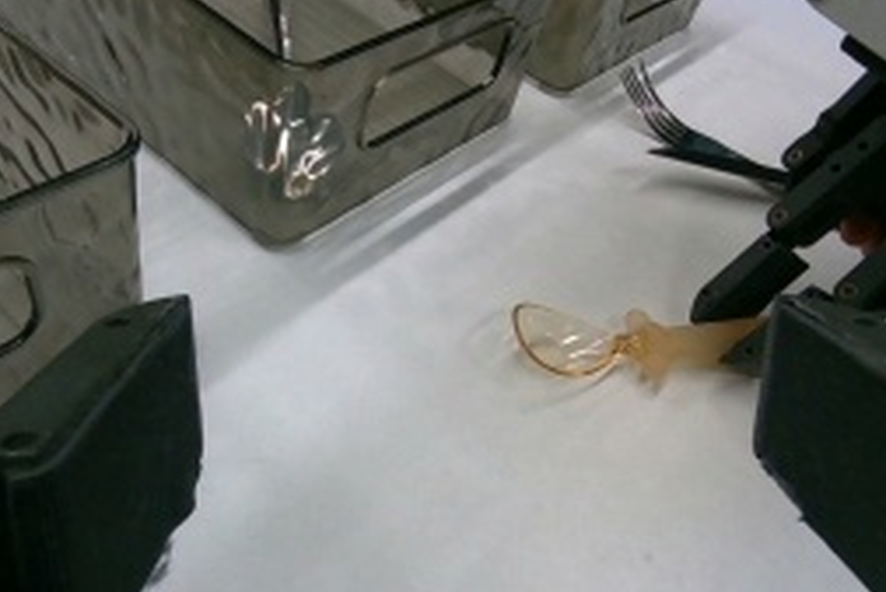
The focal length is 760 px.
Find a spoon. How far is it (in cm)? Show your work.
Pixel: (586, 338)
Endpoints: (521, 340), (731, 353)
Apparent size = √((731 − 521)² + (353 − 340)²) = 210 px
Real size ≈ 7.8 cm
Distance from the camera = focal length × real size ÷ apparent size = 760 × 7.8 ÷ 210 = 28.2 cm
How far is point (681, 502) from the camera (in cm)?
23.3
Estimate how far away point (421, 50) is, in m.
0.26
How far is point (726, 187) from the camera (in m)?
0.35
